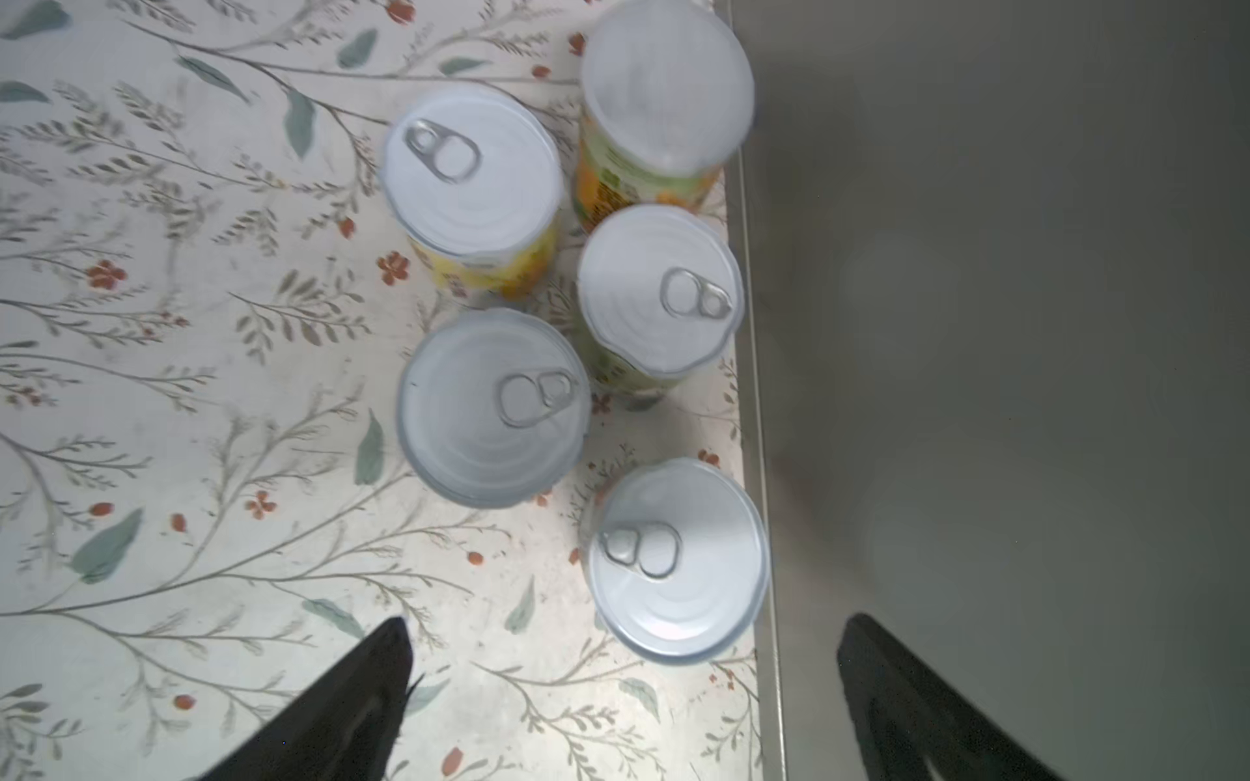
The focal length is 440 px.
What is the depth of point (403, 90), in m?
0.251
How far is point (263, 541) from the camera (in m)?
0.205
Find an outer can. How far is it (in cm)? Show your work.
Position in the image: (670, 535)
Edge pixels: (591, 592), (765, 530)
Span in the image = √((765 − 591)² + (592 − 530)²) = 185 px
True span ≈ 7.5 cm
Distance = focal length × true span / span in the image = 440 × 7.5 / 185 = 17.8 cm
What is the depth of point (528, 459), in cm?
17.3
